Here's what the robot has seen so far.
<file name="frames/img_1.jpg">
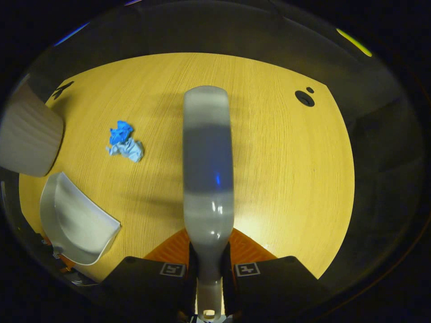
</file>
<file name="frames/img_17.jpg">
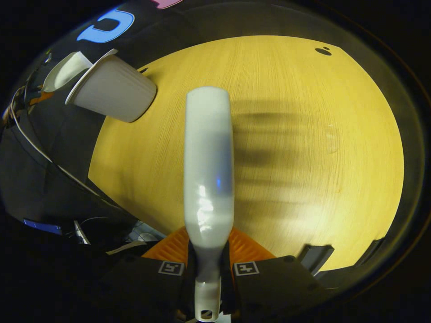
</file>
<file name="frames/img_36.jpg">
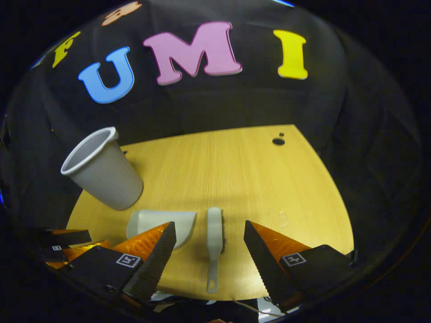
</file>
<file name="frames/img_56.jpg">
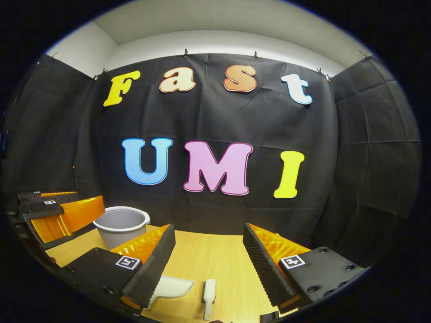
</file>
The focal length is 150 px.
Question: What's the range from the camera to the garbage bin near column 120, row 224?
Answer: approximately 49.0 centimeters

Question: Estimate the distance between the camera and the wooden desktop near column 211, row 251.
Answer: approximately 58.9 centimeters

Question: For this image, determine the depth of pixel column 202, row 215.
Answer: approximately 78.1 centimeters

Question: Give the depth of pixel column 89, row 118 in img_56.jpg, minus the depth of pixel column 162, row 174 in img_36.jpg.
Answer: 18.4 centimeters

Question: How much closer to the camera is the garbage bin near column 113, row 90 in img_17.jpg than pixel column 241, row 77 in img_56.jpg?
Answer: 49.3 centimeters

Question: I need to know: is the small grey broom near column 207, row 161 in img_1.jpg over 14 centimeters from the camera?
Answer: no

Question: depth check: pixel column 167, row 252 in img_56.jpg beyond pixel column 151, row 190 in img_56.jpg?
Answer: no

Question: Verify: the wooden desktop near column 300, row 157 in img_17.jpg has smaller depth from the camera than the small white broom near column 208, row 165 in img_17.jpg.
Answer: no

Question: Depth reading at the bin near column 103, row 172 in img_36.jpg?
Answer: approximately 27.1 centimeters

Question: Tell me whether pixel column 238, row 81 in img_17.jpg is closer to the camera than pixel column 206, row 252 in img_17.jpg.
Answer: no

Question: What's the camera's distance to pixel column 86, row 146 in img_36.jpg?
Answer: approximately 35.4 centimeters

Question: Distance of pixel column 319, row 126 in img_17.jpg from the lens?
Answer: approximately 19.8 centimeters

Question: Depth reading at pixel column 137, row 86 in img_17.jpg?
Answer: approximately 30.6 centimeters

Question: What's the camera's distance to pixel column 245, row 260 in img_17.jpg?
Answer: approximately 7.4 centimeters

